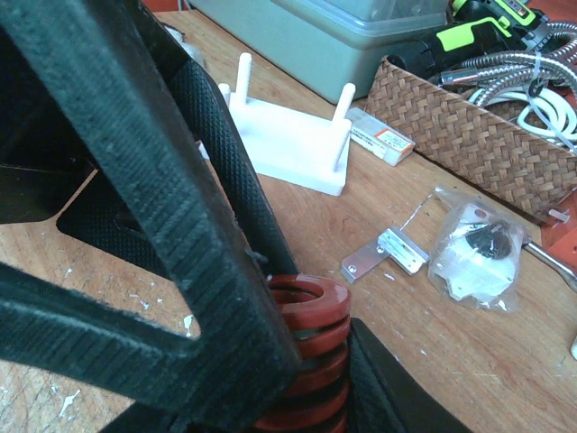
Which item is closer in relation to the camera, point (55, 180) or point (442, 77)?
point (55, 180)

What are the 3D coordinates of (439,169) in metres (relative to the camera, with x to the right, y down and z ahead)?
(0.198, -0.059, 0.449)

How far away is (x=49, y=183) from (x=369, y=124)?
411mm

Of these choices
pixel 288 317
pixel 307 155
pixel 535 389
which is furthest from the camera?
pixel 307 155

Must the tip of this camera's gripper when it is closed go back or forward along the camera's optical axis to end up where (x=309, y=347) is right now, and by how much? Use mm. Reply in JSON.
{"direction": "back", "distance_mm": 28}

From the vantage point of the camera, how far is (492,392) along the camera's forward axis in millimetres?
257

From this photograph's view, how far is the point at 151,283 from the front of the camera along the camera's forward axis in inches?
10.22

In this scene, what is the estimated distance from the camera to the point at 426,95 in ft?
1.354

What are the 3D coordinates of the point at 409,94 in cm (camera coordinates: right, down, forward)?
(15.2, -14.7, 42.5)

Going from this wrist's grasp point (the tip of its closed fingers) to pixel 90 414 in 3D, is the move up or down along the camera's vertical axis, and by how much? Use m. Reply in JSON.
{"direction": "down", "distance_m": 0.081}

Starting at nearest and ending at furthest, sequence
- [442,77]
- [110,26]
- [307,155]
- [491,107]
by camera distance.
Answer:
[110,26] < [307,155] < [442,77] < [491,107]

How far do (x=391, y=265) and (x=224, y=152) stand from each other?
256mm

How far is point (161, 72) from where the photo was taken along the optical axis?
0.100 metres

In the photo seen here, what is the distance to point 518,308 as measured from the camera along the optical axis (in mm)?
319

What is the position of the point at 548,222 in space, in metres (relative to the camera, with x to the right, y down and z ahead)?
(0.292, 0.008, 0.384)

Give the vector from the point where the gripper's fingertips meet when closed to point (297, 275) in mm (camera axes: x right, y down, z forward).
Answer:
(2, -16, 3)

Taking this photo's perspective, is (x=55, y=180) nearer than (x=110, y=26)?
No

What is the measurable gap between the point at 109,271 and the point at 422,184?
344 mm

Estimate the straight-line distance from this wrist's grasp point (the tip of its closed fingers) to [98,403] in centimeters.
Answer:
17.1

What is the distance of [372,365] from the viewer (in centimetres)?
6.5

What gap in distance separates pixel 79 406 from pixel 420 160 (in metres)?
0.429

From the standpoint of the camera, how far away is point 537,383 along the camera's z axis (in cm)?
27.0

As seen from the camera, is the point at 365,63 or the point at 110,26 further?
the point at 365,63

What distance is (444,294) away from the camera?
1.014 ft

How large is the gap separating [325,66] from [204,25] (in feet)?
0.866

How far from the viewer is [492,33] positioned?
44.0 centimetres

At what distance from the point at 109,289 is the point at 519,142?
0.419 m
